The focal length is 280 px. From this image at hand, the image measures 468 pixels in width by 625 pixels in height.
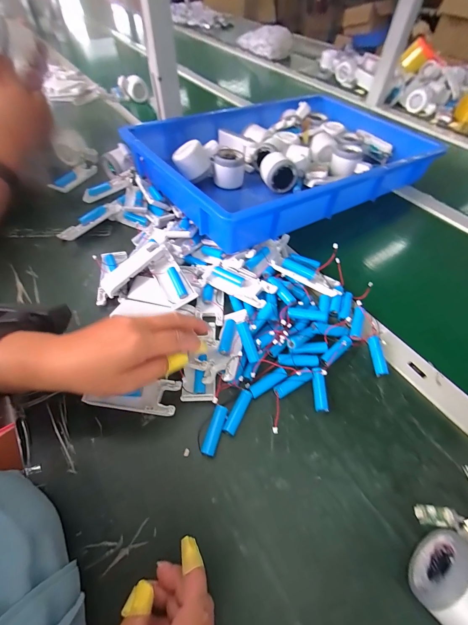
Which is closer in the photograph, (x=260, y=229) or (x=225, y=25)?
(x=260, y=229)

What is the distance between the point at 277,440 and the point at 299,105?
705 millimetres

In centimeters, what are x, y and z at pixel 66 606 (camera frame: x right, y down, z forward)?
(-11.8, 20.6, 19.4)

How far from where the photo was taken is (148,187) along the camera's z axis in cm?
51.3

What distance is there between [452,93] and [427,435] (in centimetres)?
104.9

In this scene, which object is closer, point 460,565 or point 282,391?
point 460,565

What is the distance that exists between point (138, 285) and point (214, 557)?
0.33 metres

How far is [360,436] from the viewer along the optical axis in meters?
0.31

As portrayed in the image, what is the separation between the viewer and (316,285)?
40.1cm

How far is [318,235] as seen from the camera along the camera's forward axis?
2.040 feet

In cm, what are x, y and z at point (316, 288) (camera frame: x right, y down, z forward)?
(12.0, -3.4, 40.1)

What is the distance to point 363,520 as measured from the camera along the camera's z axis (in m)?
0.26

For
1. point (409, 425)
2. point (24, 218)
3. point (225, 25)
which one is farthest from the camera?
point (225, 25)

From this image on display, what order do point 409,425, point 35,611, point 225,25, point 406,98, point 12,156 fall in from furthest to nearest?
point 225,25
point 406,98
point 12,156
point 409,425
point 35,611

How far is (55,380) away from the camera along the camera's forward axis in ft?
0.79

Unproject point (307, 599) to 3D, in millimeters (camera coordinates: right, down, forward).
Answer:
(62, 241, 232)

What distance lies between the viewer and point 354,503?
0.881ft

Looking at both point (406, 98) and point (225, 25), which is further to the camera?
point (225, 25)

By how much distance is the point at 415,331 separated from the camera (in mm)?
590

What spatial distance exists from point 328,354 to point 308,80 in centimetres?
107.0

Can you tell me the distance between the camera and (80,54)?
132.1 cm

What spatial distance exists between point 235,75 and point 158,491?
201.8cm

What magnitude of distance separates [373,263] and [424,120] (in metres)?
0.53
